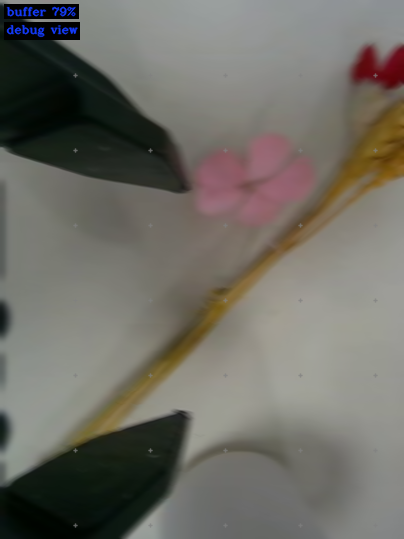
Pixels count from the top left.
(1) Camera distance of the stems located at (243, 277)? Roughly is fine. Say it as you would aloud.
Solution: Sixteen centimetres.
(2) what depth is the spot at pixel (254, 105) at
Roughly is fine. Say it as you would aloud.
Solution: Fifteen centimetres.
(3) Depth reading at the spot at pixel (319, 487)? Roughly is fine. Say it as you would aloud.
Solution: Eighteen centimetres.
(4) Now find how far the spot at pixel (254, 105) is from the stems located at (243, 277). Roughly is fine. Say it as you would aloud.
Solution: Eight centimetres.
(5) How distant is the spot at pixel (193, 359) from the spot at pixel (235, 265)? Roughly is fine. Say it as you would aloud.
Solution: Five centimetres.
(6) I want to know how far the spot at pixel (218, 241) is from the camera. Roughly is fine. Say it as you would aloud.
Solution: Sixteen centimetres.
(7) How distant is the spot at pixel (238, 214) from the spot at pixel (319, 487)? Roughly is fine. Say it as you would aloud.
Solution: Sixteen centimetres.
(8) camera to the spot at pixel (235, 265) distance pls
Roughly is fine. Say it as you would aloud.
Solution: Sixteen centimetres.
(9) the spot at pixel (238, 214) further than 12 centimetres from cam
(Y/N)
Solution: Y.
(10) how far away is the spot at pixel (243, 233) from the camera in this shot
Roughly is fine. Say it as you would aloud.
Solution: Sixteen centimetres.
